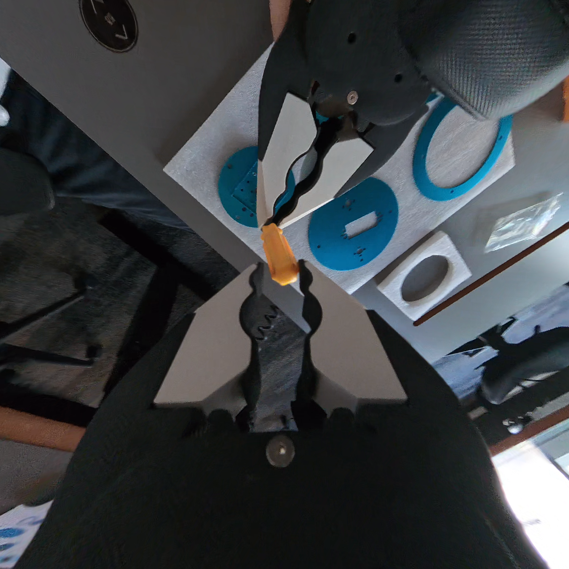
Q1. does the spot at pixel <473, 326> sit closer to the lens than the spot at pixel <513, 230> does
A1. no

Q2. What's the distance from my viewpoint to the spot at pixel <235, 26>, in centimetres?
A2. It's roughly 18.5 centimetres from the lens.

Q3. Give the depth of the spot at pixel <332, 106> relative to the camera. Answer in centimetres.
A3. Depth: 15.3 centimetres.

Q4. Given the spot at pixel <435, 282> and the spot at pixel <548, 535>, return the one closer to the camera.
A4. The spot at pixel <435, 282> is closer.

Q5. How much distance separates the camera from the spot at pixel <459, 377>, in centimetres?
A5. Somewhere near 215.2 centimetres.

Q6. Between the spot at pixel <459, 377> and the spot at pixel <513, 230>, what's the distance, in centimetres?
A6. Close to 237.0 centimetres.

